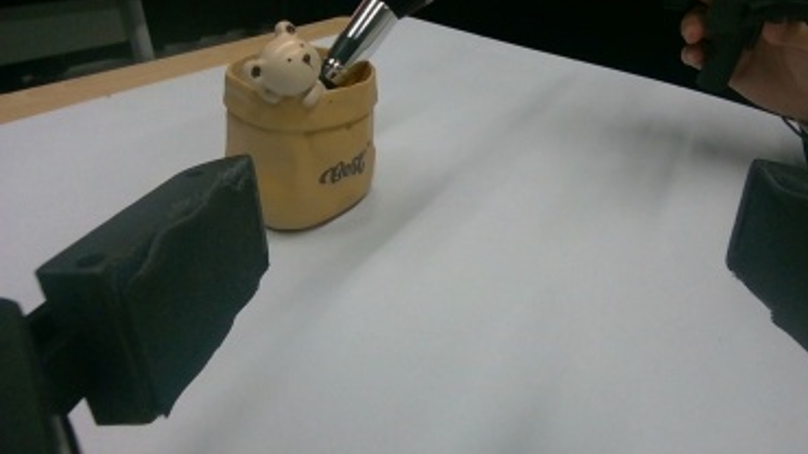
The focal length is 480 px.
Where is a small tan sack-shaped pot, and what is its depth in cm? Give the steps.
Position in the image: (306, 142)
Opposite edges: (228, 144), (372, 144)
Size in pixels = 372 − 228 = 144 px
Real size ≈ 7.3 cm
Depth = focal length × real size / size in pixels = 480 × 7.3 / 144 = 24.3 cm
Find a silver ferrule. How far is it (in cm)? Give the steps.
Position in the image: (374, 18)
Opposite edges: (341, 34), (370, 54)
Size in pixels = √((370 − 341)² + (54 − 34)²) = 35 px
Real size ≈ 1.8 cm
Depth = focal length × real size / size in pixels = 480 × 1.8 / 35 = 24.7 cm
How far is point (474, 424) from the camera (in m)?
0.179
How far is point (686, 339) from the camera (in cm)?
22.8
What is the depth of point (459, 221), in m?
0.286
